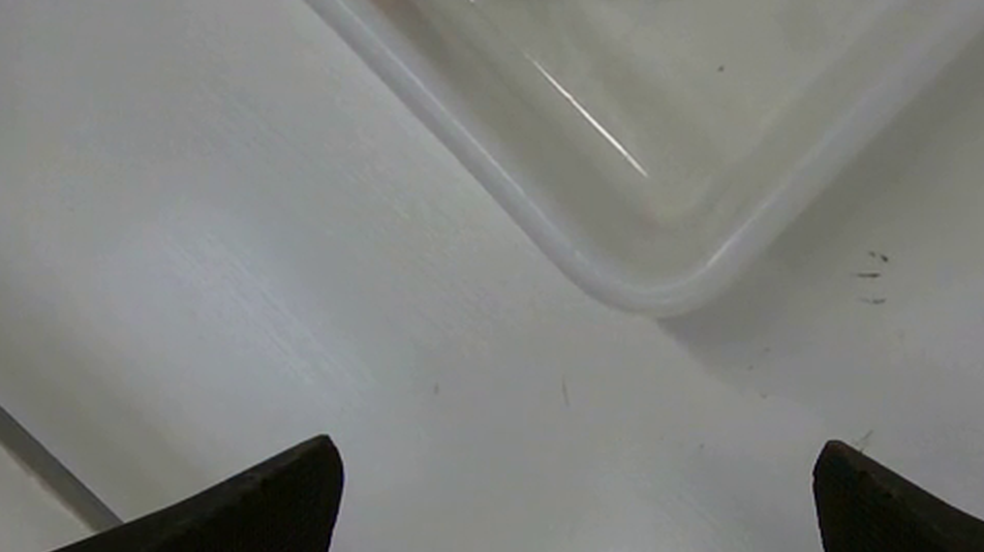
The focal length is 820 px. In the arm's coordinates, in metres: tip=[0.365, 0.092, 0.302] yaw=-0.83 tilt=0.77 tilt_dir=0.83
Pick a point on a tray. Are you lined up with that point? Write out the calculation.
Tray: at (656, 108)
Spot straight below the gripper: (647, 332)
Gap right in the image: about 0.005 m
Gap up in the image: about 0.115 m
Image right, in the arm's axes = (cos(yaw), sin(yaw)) = (cos(-0.83), sin(-0.83)) = (0.675, -0.738)
Image up, in the arm's axes = (-sin(yaw), cos(yaw)) = (0.738, 0.675)
Move = gap right * image right + gap up * image up = 0.005 * (0.675, -0.738) + 0.115 * (0.738, 0.675) = (0.088, 0.074) m
Target = tip + move = (0.365, 0.092) + (0.088, 0.074) = (0.453, 0.166) m
Distance to move = sqrt(0.088^2 + 0.074^2) = 0.115 m
Lined up (within 0.02 m)? 0.115 >= 0.02, so no
